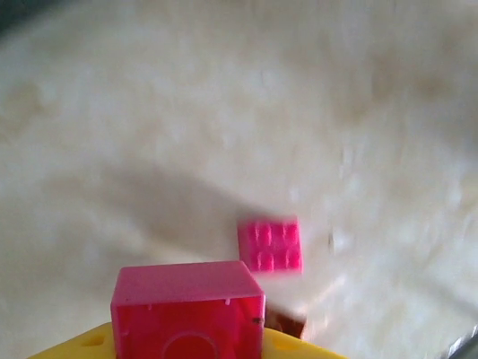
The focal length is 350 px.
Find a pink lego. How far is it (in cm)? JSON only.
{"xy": [189, 319], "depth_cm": 7.2}
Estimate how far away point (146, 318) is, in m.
0.07
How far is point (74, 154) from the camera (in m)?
0.21
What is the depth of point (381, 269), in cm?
22.9
